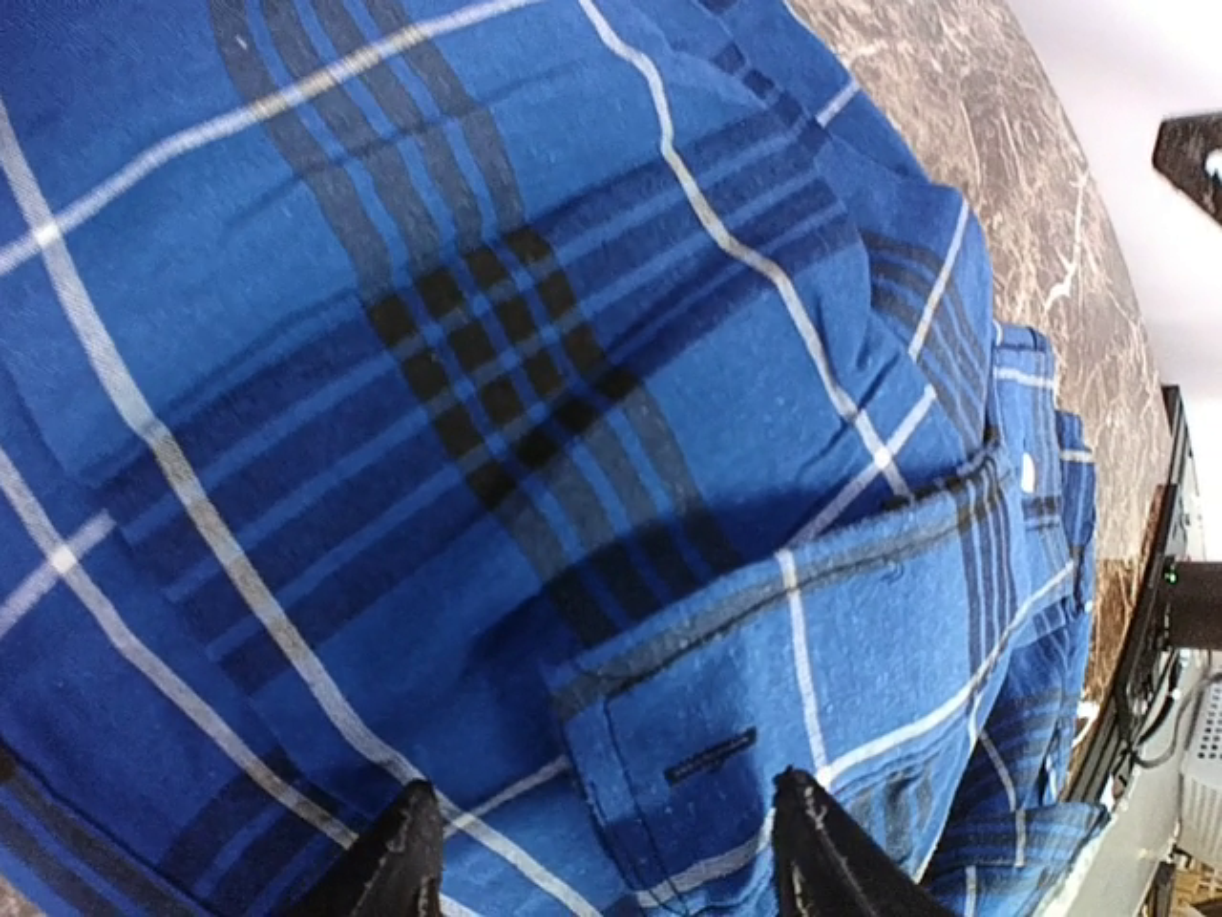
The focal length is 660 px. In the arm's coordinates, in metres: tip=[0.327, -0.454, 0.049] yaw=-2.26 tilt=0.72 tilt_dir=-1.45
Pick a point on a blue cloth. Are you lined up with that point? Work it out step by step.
Blue cloth: pixel (524, 411)
Going straight down, the gripper lands at: (609, 809)
Offset right in the picture: about -0.007 m
Offset up in the picture: about 0.063 m
Picture right, in the arm's axes = (cos(yaw), sin(yaw)) = (cos(-2.26), sin(-2.26)) = (-0.636, -0.772)
Picture up, in the arm's axes = (-sin(yaw), cos(yaw)) = (0.772, -0.636)
Move = offset right * picture right + offset up * picture up = -0.007 * (-0.636, -0.772) + 0.063 * (0.772, -0.636) = (0.053, -0.035) m
Goal = tip + move = (0.327, -0.454) + (0.053, -0.035) = (0.380, -0.489) m
Distance to move = sqrt(0.053^2 + (-0.035)^2) = 0.064 m
Lined up (within 0.02 m)? 0.064 >= 0.02, so no
